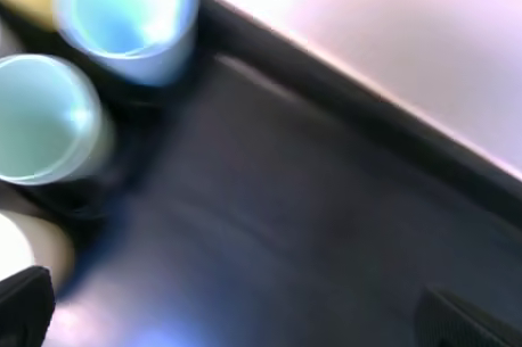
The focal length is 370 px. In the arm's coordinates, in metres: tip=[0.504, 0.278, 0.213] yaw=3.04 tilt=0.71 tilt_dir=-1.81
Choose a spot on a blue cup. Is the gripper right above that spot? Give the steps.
Blue cup: at (122, 8)
Going straight down, the gripper lands at: (225, 229)
Error right in the image ≈ -0.068 m
Error up in the image ≈ 0.143 m
Image right, in the arm's axes = (cos(yaw), sin(yaw)) = (cos(3.04), sin(3.04)) = (-0.995, 0.101)
Image up, in the arm's axes = (-sin(yaw), cos(yaw)) = (-0.101, -0.995)
Move = error right · image right + error up · image up = -0.068 · (-0.995, 0.101) + 0.143 · (-0.101, -0.995) = (0.053, -0.149) m
New position = tip + move = (0.504, 0.278) + (0.053, -0.149) = (0.557, 0.129) m
Length of the move = √(0.053² + (-0.149)²) = 0.158 m
Lined up (within 0.02 m)? 0.158 ≥ 0.02, so no
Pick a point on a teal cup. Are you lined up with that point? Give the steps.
Teal cup: at (30, 116)
Going straight down, the gripper lands at: (225, 229)
Error right in the image ≈ -0.119 m
Error up in the image ≈ 0.071 m
Image right, in the arm's axes = (cos(yaw), sin(yaw)) = (cos(3.04), sin(3.04)) = (-0.995, 0.101)
Image up, in the arm's axes = (-sin(yaw), cos(yaw)) = (-0.101, -0.995)
Move = error right · image right + error up · image up = -0.119 · (-0.995, 0.101) + 0.071 · (-0.101, -0.995) = (0.111, -0.083) m
New position = tip + move = (0.504, 0.278) + (0.111, -0.083) = (0.615, 0.195) m
Length of the move = √(0.111² + (-0.083)²) = 0.139 m
Lined up (within 0.02 m)? 0.139 ≥ 0.02, so no
